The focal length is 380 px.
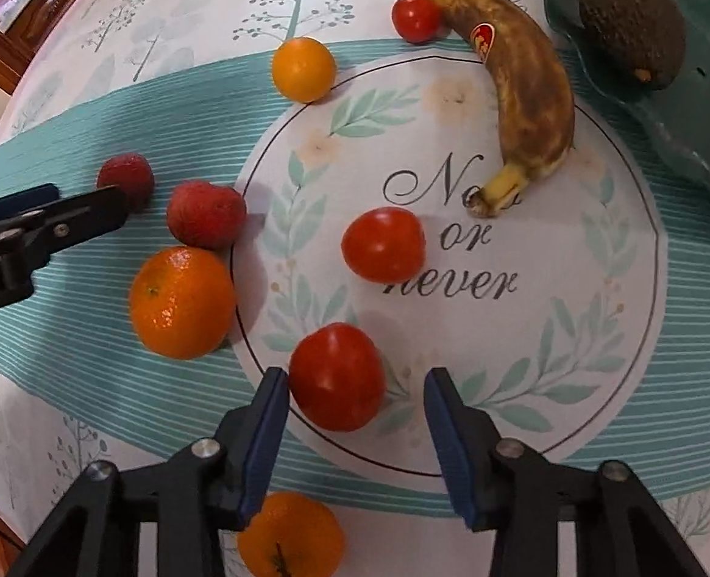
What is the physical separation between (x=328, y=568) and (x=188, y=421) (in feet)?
0.289

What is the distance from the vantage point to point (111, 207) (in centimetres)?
13.0

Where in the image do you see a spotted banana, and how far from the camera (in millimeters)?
(519, 85), 123 millimeters

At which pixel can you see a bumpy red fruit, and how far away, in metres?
(206,213), 0.136 metres

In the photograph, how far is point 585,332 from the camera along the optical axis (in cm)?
12.6

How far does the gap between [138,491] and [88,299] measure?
161 mm

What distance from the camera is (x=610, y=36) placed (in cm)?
11.3

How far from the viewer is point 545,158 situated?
0.409 ft

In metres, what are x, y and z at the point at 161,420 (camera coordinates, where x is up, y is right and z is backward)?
(-0.063, -0.091, -0.152)

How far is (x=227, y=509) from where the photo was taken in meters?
0.063

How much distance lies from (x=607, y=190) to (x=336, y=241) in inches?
4.91

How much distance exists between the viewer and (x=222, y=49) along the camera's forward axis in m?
0.197

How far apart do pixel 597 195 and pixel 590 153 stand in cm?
2.2

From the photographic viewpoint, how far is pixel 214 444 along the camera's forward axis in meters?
0.076

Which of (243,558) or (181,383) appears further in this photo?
(181,383)

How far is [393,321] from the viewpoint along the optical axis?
14.2 centimetres

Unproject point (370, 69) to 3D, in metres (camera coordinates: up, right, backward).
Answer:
(0.113, 0.008, -0.169)

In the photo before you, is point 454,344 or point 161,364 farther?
point 161,364

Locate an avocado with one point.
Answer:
[631,24]

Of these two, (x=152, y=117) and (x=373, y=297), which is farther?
(x=152, y=117)

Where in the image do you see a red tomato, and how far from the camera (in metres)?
[336,376], 0.116 metres
